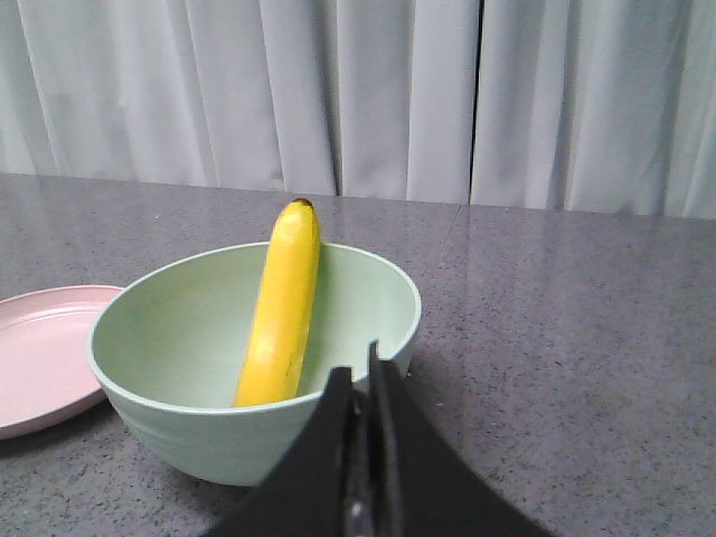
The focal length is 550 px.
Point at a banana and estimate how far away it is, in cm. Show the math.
Pixel: (282, 314)
Edges: (257, 299), (313, 312)
Size in the image = sqrt((313 - 257)^2 + (312 - 299)^2) = 57 px
Physical size ≈ 4.0 cm
Depth = focal length * physical size / size in the image = 550 * 4.0 / 57 = 38.6 cm
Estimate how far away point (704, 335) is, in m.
0.465
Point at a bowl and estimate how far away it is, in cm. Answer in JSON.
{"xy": [169, 324], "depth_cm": 39.6}
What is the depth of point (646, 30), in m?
0.632
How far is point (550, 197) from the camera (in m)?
0.745
